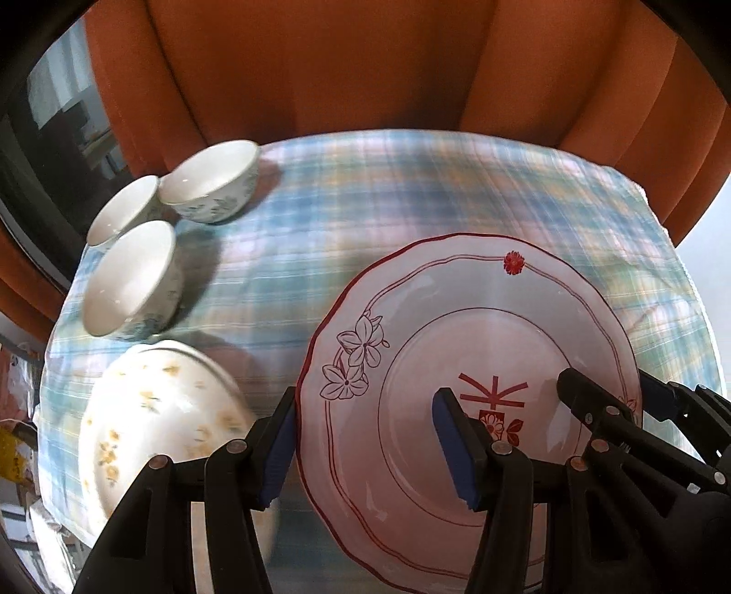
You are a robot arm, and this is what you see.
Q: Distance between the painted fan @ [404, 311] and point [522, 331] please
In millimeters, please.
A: Painted fan not found.
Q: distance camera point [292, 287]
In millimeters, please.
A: 248 mm.
